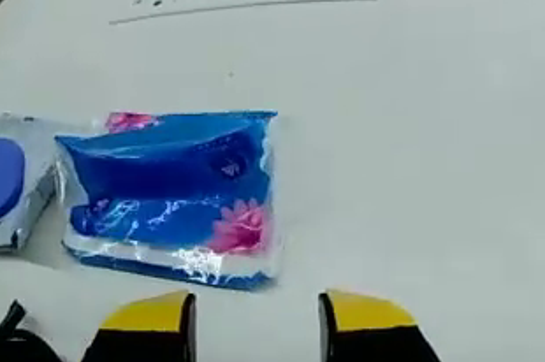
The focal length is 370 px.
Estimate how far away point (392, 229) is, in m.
0.17
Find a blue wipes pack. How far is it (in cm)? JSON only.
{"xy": [169, 192], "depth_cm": 19.5}
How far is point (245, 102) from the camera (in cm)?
24.9
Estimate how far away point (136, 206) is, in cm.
19.8
